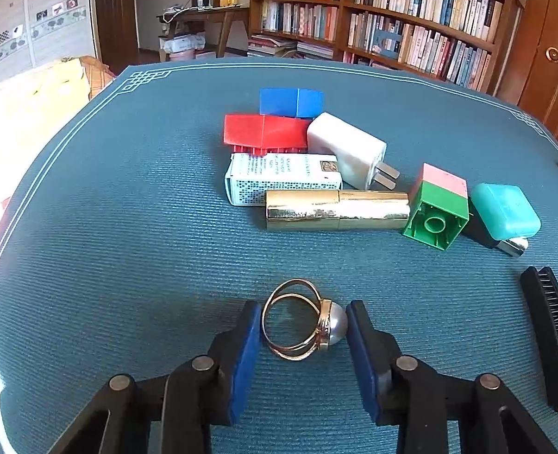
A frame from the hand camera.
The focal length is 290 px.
the teal table mat located at (x=120, y=214) z distance from camera (centimetres)	17
real distance the spot at pixel (x=93, y=372) to the spot at pixel (x=327, y=123) (centimetres)	19
the spot at pixel (x=122, y=339) distance from viewpoint (centimetres)	11
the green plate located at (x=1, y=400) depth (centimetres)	Not found
